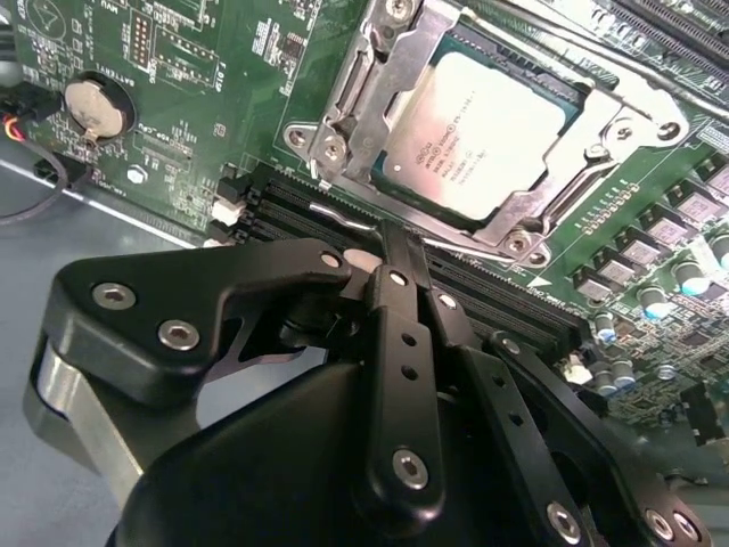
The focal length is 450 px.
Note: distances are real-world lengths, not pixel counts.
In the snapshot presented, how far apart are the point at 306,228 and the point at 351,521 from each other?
0.123m

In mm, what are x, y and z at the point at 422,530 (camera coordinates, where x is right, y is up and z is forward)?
(8, -35, 61)

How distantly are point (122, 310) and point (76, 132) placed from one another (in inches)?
5.24

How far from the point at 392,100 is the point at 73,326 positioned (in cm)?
9.9

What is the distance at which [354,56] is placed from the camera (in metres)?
0.124

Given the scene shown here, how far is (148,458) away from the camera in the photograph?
62 mm

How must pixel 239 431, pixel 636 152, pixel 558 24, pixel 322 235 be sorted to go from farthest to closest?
pixel 322 235, pixel 636 152, pixel 558 24, pixel 239 431

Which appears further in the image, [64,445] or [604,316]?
[604,316]

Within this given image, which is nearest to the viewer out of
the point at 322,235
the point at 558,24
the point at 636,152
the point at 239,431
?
the point at 239,431

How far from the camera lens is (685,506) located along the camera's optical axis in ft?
0.279

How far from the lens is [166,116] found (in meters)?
0.155

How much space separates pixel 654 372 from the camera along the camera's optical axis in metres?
0.193

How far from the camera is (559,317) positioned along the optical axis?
0.580 ft

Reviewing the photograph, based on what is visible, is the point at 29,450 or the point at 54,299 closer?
the point at 54,299

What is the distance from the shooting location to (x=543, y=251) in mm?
160

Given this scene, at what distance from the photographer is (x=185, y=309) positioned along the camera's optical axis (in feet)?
0.250

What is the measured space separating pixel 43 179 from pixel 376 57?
0.455ft

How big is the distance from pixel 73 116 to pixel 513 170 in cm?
14.9

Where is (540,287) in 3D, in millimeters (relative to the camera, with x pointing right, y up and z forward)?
(69, -6, 174)

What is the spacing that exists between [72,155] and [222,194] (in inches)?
2.95

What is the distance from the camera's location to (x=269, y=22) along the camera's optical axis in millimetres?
127

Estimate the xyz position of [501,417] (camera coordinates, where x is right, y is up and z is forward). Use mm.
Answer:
(25, -27, 82)

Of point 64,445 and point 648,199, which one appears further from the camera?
point 648,199
